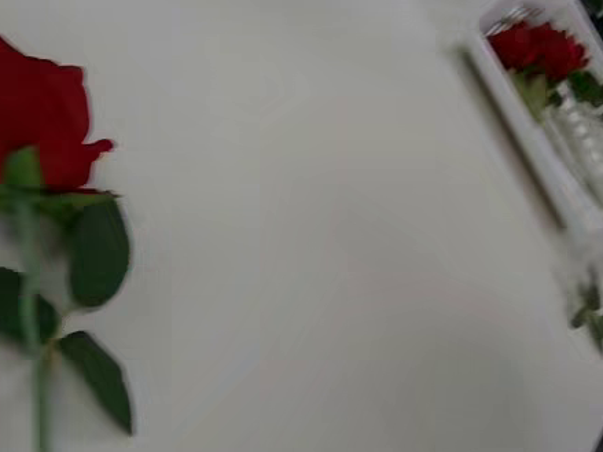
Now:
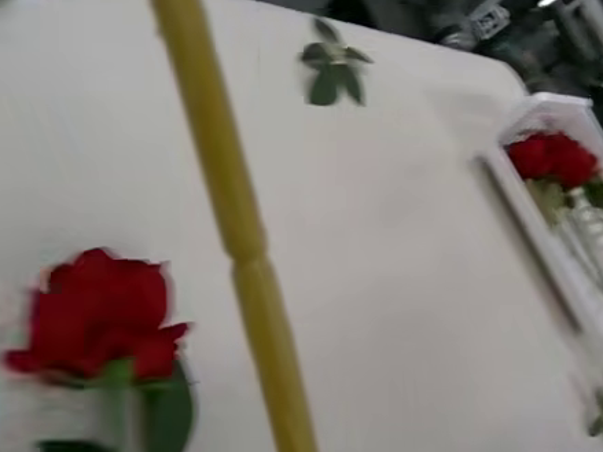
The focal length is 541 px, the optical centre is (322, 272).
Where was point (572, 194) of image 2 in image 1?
[558, 90]
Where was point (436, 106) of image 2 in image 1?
out of view
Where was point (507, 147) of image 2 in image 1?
[490, 37]
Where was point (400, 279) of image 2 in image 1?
[369, 152]
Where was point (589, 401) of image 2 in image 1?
[572, 295]
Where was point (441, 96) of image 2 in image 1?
out of view
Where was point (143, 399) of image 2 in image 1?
[69, 232]
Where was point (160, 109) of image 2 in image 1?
out of view
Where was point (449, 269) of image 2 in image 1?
[424, 151]
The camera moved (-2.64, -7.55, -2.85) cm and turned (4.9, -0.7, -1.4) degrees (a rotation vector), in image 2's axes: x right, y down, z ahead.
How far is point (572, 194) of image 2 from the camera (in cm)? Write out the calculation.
In image 1: (558, 90)
Lens distortion: small
With the camera's turn undone = (558, 90) rotated by (-4.9, 0.7, 1.4) degrees = (564, 145)
Parallax in y = 145 - 194 = -49 px
Pixels from centre = 145 - 272 = -127 px
Depth = (focal length * move down - pixels from centre * move ahead) / parallax = (541 * (-7.55) - (-127) * (-2.85)) / (-49) = (-4084.55 - 361.95) / (-49) = -4446.5 / (-49) = 90.7 cm
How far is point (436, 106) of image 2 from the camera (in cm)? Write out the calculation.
In image 1: out of view, so can't triangulate
Depth: about 79.4 cm
